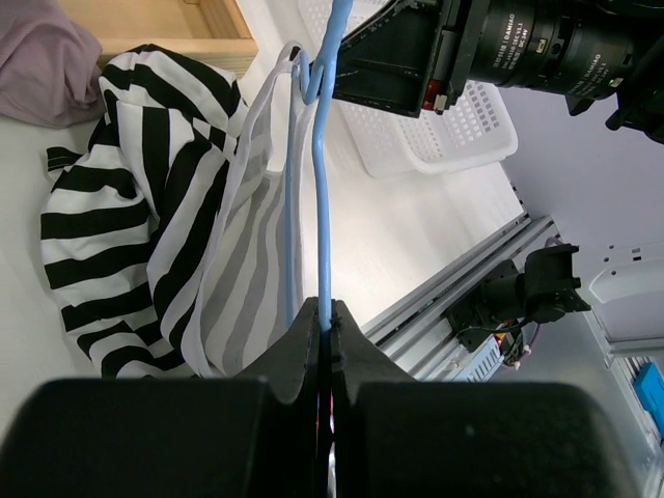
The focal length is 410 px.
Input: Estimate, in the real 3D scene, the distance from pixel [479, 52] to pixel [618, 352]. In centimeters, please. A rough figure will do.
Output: 79cm
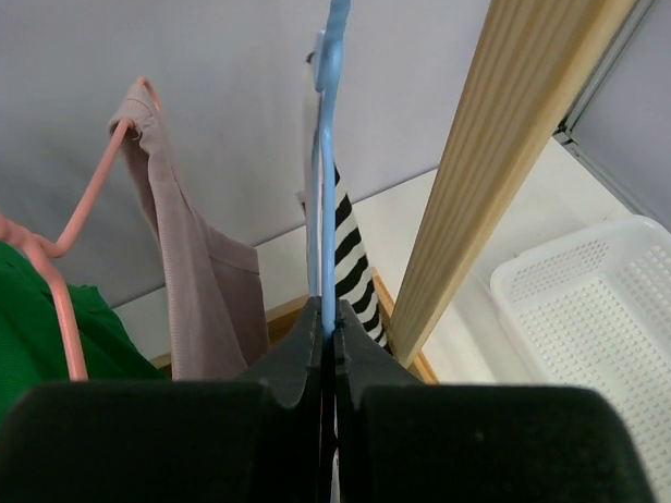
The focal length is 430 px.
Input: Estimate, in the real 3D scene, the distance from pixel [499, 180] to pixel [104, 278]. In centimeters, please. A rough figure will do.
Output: 53cm
